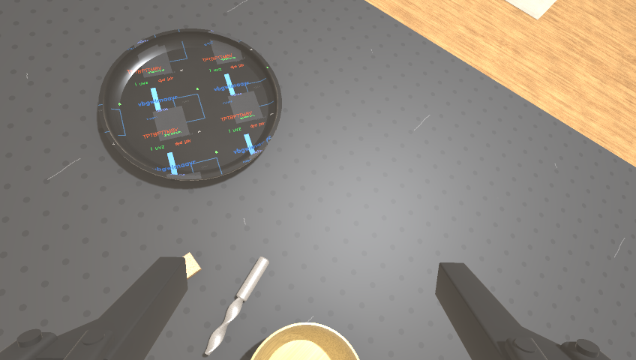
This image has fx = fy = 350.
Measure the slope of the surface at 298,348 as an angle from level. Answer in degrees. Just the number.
0
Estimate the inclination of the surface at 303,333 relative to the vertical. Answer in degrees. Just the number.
37
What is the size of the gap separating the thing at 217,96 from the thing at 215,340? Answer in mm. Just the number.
76
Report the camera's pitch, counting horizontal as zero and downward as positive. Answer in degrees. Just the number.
67
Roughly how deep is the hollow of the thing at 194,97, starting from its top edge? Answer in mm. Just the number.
12
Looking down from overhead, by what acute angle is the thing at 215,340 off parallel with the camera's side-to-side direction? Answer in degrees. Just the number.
61
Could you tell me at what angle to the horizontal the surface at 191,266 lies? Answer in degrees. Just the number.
1
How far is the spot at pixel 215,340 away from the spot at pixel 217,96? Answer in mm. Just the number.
213
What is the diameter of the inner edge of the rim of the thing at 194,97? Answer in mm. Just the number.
151
